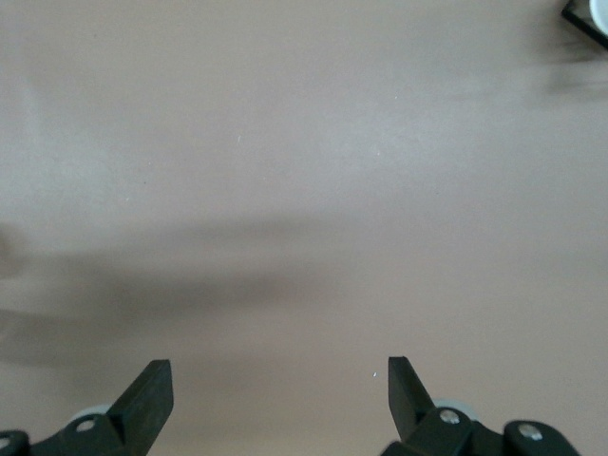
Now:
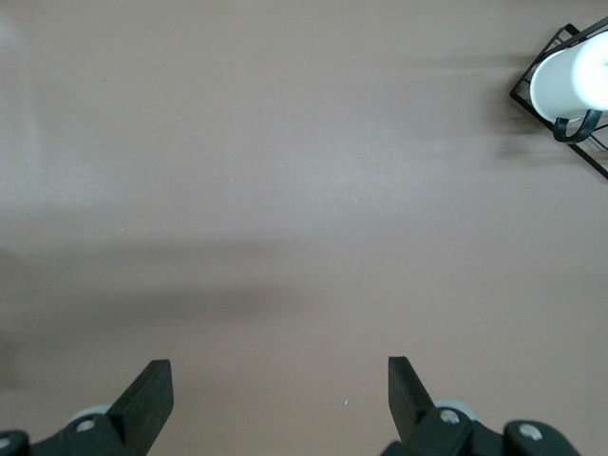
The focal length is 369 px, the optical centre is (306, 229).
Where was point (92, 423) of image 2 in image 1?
on the gripper
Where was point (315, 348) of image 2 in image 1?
[339, 317]
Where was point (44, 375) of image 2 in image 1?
[63, 350]
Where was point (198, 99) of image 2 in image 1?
[197, 48]
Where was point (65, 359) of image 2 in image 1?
[82, 334]
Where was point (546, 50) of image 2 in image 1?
out of view
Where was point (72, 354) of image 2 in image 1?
[89, 329]
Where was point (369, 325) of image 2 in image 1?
[397, 291]
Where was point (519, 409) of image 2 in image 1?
[571, 381]
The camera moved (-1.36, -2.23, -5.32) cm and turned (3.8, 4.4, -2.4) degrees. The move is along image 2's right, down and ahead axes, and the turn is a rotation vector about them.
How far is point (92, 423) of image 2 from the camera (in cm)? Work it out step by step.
Same point in image 1: it moves with the camera, so can't triangulate
Depth by eye ~ 10.4 cm
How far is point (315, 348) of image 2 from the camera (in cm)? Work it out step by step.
Same point in image 1: (339, 317)
Lens distortion: small
With the camera's turn undone = (339, 317) rotated by (-3.8, -4.4, 2.4) degrees = (307, 344)
Parallax in x = 307 - 315 = -8 px, too small to triangulate
Depth by eye ~ 58.4 cm
